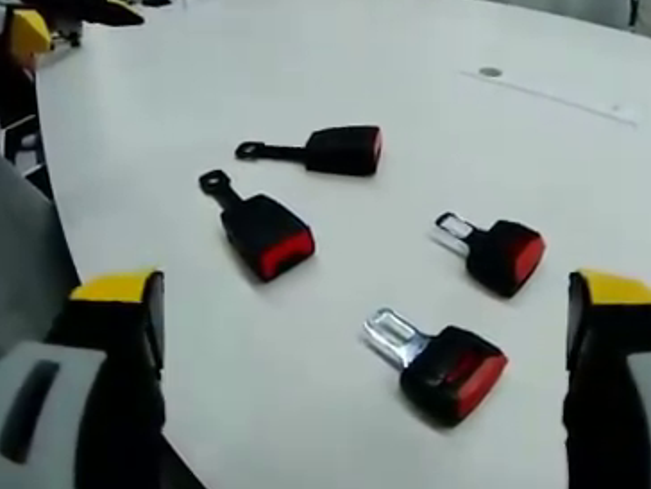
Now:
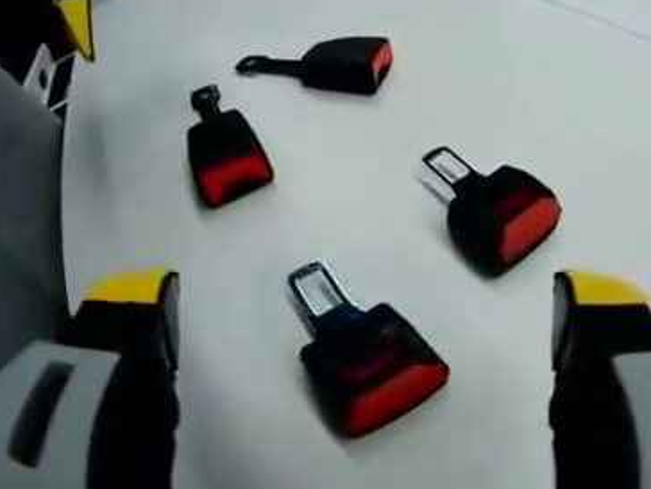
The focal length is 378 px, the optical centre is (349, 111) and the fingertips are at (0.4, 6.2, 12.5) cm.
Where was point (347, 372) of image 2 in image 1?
[442, 378]
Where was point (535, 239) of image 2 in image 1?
[531, 269]
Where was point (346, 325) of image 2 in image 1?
[426, 347]
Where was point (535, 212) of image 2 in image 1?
[532, 248]
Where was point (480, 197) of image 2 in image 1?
[489, 244]
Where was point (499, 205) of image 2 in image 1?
[505, 247]
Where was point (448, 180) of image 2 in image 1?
[458, 236]
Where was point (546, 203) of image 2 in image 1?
[536, 242]
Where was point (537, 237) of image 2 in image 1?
[532, 267]
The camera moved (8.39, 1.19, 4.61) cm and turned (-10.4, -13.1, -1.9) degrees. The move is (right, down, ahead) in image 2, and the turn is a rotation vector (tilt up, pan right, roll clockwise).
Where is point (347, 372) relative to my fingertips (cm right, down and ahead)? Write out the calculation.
Same point in image 1: (442, 378)
Lens distortion: too large to triangulate
Depth by eye: about 11.9 cm
Right of the camera: about -0.1 cm
Down from the camera: about 9.9 cm
Offset = (right, down, depth) - fingertips = (-0.1, 9.9, 11.9) - (0.4, 6.2, 12.5) = (-0.5, 3.7, -0.6) cm
If I closed now, would that point be between the fingertips? no
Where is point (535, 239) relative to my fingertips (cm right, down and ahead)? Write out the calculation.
Same point in image 1: (531, 269)
Lens distortion: too large to triangulate
Depth by eye: about 16.4 cm
Right of the camera: about 9.3 cm
Down from the camera: about 6.4 cm
Offset = (right, down, depth) - fingertips = (9.3, 6.4, 16.4) - (0.4, 6.2, 12.5) = (8.9, 0.2, 3.9) cm
If I closed now, would that point be between the fingertips? no
